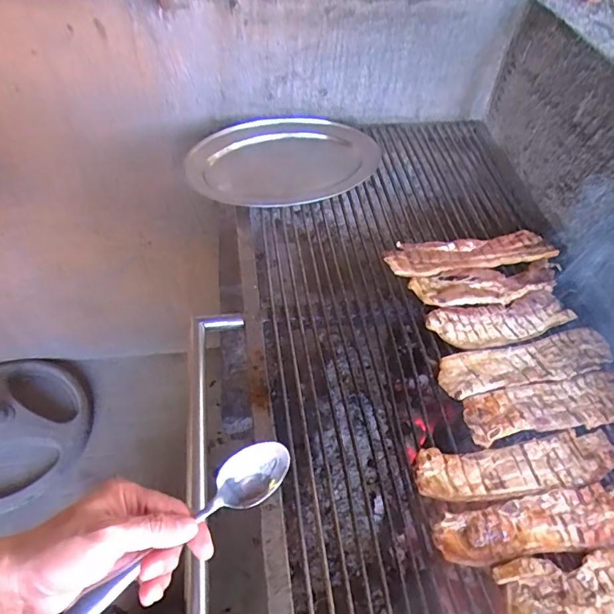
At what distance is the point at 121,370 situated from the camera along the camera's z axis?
1589 millimetres

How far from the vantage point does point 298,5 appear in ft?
2.862

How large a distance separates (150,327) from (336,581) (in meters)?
1.091

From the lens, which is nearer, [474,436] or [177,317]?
[474,436]

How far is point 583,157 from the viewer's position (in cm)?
80.1

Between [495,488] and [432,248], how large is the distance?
40.5 centimetres

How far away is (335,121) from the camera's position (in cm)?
102.5

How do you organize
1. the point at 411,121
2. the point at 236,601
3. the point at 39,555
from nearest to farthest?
1. the point at 39,555
2. the point at 411,121
3. the point at 236,601

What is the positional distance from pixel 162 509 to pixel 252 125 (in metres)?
0.801

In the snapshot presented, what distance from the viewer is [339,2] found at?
86.6cm

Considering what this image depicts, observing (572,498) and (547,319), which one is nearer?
(572,498)

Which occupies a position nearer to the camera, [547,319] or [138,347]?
[547,319]

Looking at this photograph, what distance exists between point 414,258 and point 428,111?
1.518 feet

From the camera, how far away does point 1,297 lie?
1.297 meters

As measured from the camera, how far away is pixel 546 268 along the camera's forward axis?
31.53 inches

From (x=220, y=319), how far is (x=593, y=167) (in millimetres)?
659

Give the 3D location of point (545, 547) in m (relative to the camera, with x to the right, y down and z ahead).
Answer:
(0.266, 0.269, 0.524)

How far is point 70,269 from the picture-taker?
1.318 meters

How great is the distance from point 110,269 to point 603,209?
1199 mm

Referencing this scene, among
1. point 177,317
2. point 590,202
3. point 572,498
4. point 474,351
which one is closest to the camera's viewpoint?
point 572,498

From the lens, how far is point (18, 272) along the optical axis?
49.87 inches

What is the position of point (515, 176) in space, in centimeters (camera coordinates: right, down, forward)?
(44.1, -27.6, 99.1)

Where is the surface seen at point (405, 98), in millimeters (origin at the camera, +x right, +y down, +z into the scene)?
(215, -456, 1023)
